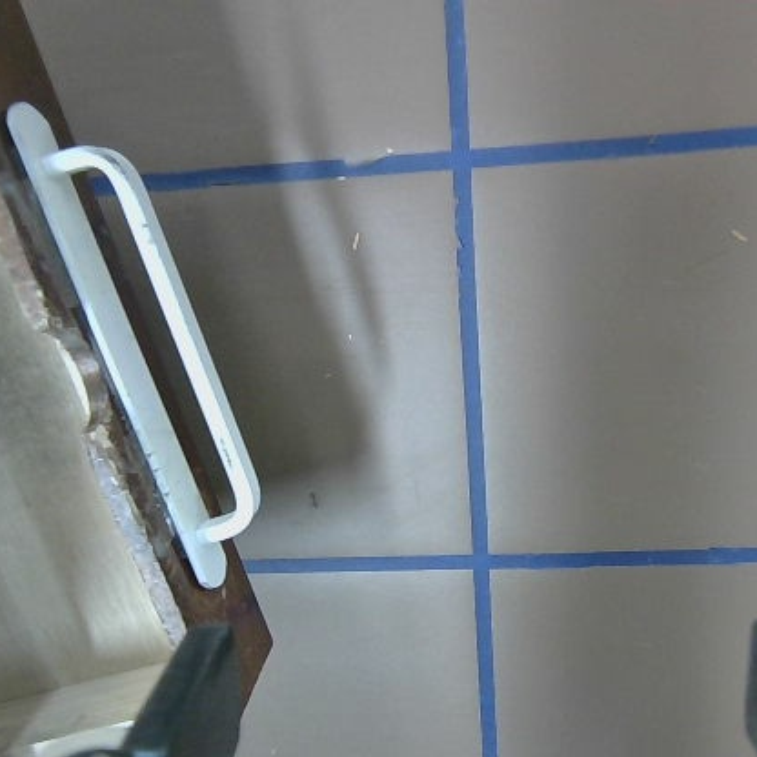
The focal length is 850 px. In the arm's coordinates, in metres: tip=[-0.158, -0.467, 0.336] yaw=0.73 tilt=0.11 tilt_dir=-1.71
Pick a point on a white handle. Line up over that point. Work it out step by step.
White handle: at (48, 164)
Where the gripper would land: (513, 339)
Error right in the picture ~ -0.170 m
Error up in the picture ~ 0.093 m
Picture right, in the arm's axes = (cos(yaw), sin(yaw)) = (cos(0.73), sin(0.73)) = (0.745, 0.667)
Picture up, in the arm's axes = (-sin(yaw), cos(yaw)) = (-0.667, 0.745)
Move = error right * picture right + error up * picture up = -0.170 * (0.745, 0.667) + 0.093 * (-0.667, 0.745) = (-0.189, -0.044) m
Target = tip + move = (-0.158, -0.467) + (-0.189, -0.044) = (-0.347, -0.511) m
Distance to move = sqrt((-0.189)**2 + (-0.044)**2) = 0.194 m
Lined up before moving (within 0.02 m)? 0.194 >= 0.02, so no
